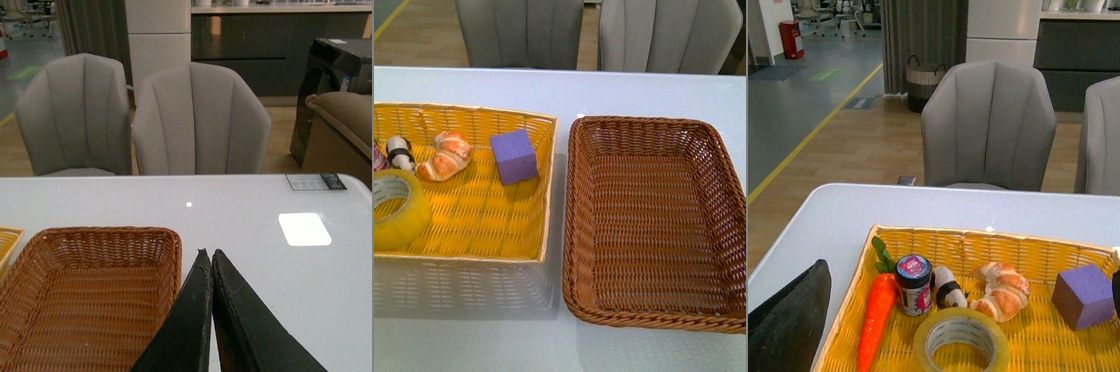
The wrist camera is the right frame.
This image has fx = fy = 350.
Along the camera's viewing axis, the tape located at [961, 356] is 44.0 centimeters out.
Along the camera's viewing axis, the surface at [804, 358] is 8.4 centimeters out.
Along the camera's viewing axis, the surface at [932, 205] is 76.6 centimeters out.
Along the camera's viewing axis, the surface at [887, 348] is 44.7 centimeters out.
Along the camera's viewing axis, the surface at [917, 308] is 47.4 centimeters out.
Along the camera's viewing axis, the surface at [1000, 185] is 120.2 centimeters out.
